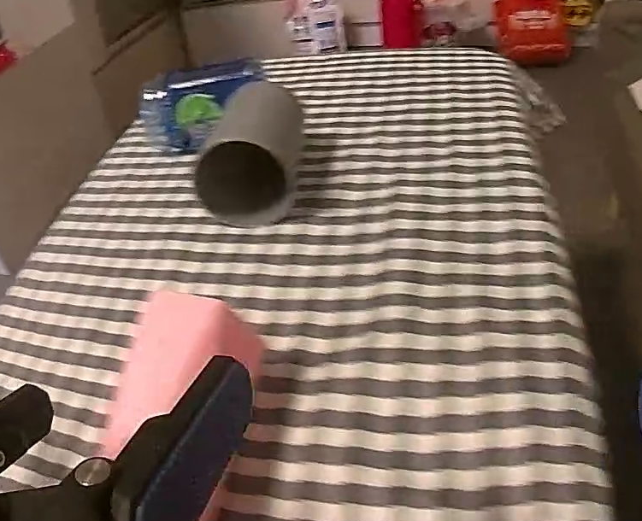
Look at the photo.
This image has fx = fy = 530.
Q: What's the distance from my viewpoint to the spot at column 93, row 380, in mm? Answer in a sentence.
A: Looking through the camera, the spot at column 93, row 380 is about 292 millimetres away.
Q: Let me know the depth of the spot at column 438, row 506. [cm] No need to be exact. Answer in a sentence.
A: The spot at column 438, row 506 lies at roughly 21 centimetres from the camera.
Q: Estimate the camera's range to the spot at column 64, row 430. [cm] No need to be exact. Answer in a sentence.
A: From where the picture was taken, the spot at column 64, row 430 is about 27 centimetres away.
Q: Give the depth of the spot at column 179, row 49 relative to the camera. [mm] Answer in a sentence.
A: The spot at column 179, row 49 sits 1991 millimetres from the camera.
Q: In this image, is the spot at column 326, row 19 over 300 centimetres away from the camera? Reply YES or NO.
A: NO
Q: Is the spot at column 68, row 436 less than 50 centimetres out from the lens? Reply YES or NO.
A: YES
